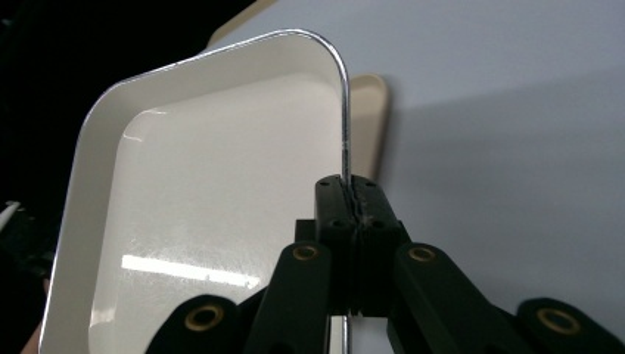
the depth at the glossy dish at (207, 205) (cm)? The glossy dish at (207, 205) sits 19.0 cm from the camera.
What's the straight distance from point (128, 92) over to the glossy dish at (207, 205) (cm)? Measured point to point, point (128, 92) and the glossy dish at (207, 205) are 10.2 cm apart.
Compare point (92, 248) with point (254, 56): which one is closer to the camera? For point (92, 248) versus point (254, 56), closer to the camera is point (254, 56).
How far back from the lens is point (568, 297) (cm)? The picture puts point (568, 297) at a depth of 15.1 cm.
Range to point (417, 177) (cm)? The camera's distance to point (417, 177) comes out to 22.8 cm.
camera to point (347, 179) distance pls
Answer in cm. The scene depth at point (347, 179) is 10.5 cm.
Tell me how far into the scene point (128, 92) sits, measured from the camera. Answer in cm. By my estimate, point (128, 92) is 21.8 cm from the camera.
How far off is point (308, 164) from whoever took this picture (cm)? The range from the camera to point (308, 164) is 16.7 cm.
